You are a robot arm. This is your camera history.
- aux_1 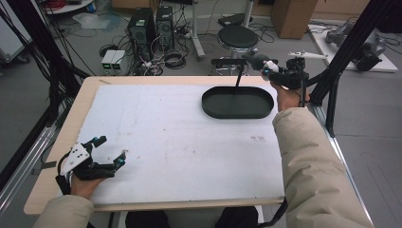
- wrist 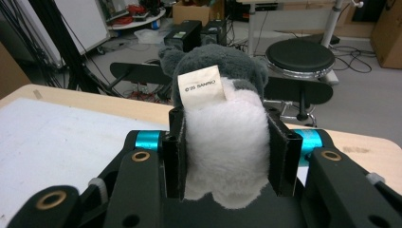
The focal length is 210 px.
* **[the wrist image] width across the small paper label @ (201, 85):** 2.0 cm
